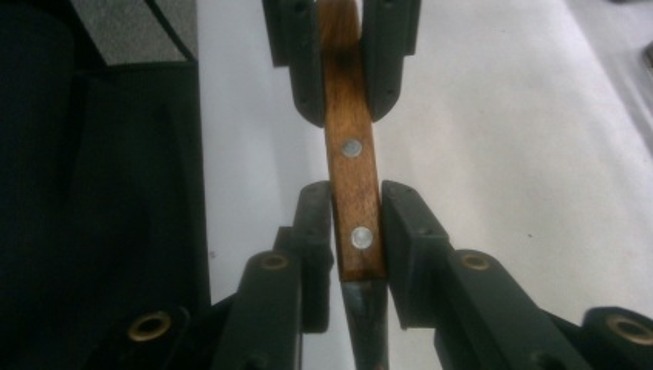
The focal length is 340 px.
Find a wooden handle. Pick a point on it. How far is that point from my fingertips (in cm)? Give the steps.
Where the fingertips would meet: pixel (352, 204), depth ≈ 11.2 cm
Wooden handle: pixel (347, 127), depth ≈ 8.6 cm
Ahead = object depth − fingertip depth = 8.6 − 11.2 = -2.6 cm
Right of the fingertips ≈ -0.3 cm
Down from the fingertips ≈ -2.1 cm
Total distance = √(ahead² + right² + down²) = √((-2.6)² + (-0.3)² + (-2.1)²) = 3.4 cm
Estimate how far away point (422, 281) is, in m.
0.070
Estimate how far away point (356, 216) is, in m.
0.080
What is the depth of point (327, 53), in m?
0.091
